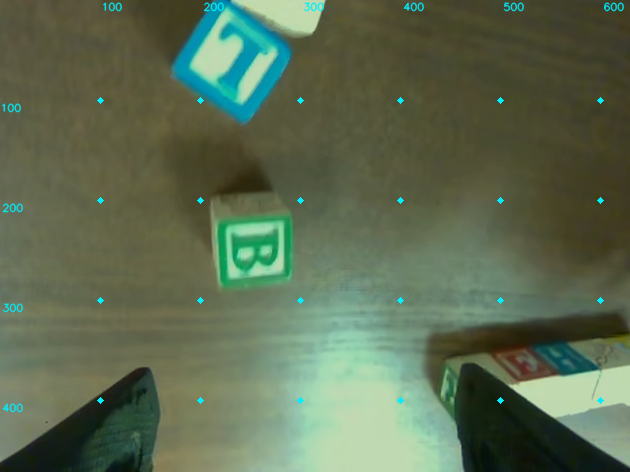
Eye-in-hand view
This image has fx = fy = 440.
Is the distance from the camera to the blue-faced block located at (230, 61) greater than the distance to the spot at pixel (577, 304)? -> No
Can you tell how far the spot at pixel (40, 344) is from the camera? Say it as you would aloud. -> Twenty centimetres
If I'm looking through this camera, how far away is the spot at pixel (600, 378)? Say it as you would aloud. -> Twenty-seven centimetres
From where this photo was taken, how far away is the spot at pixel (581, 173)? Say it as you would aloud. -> Twenty-five centimetres
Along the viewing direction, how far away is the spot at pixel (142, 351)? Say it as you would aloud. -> Twenty-one centimetres
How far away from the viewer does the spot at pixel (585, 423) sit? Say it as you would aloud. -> Thirty-three centimetres
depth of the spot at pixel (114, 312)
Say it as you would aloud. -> Twenty centimetres
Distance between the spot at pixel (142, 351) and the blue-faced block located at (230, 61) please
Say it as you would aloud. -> Fourteen centimetres
